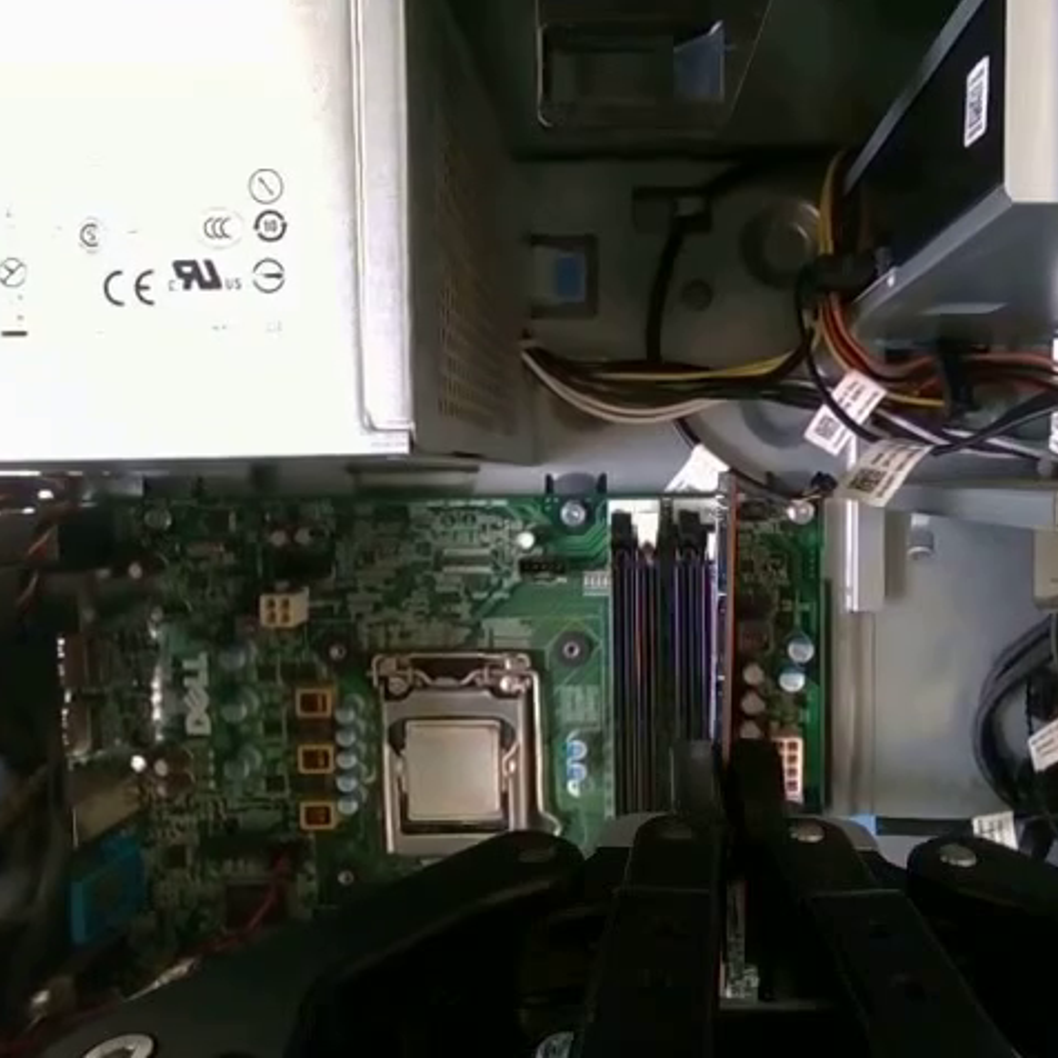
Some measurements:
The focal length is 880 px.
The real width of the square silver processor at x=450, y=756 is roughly 3.1 centimeters.
